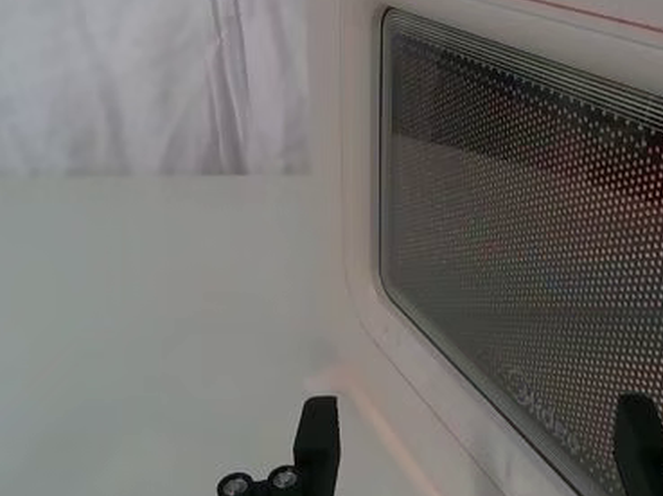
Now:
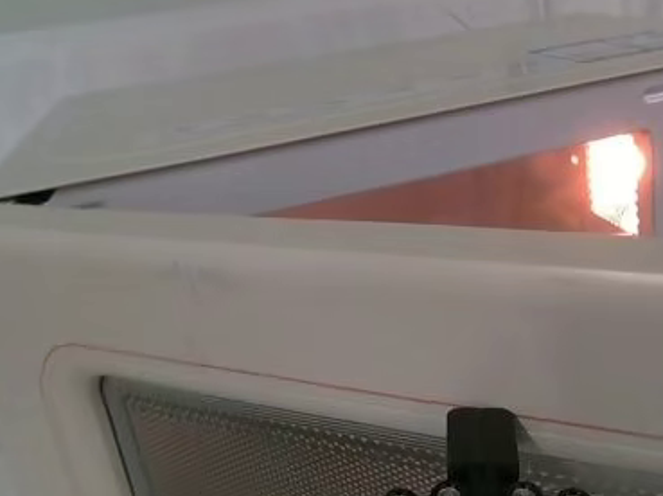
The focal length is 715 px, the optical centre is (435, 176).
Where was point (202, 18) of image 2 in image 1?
out of view
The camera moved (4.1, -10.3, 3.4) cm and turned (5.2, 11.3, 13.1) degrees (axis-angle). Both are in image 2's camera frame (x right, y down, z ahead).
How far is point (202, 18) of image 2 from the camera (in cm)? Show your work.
Match in image 1: out of view, so can't triangulate
Estimated depth ≈ 59.2 cm
